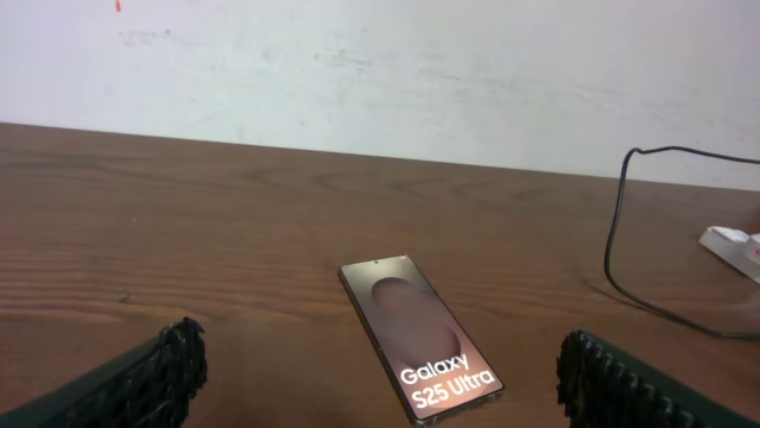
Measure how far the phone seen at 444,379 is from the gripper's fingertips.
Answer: roughly 206mm
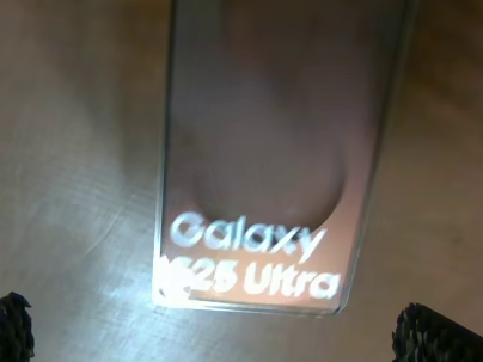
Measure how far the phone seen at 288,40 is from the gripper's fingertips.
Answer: roughly 92mm
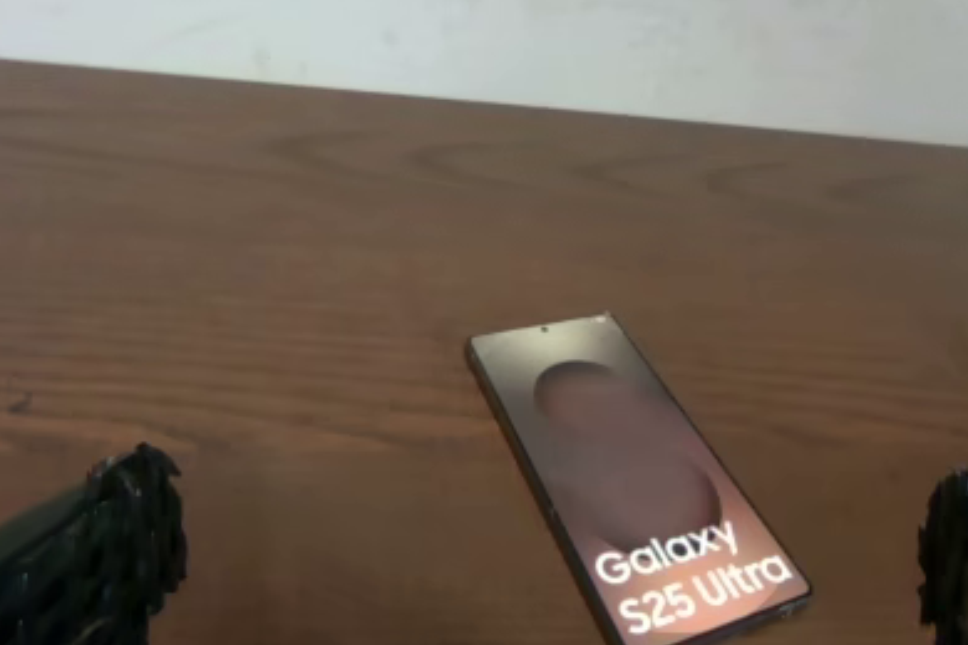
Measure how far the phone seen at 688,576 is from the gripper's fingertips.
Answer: roughly 206mm
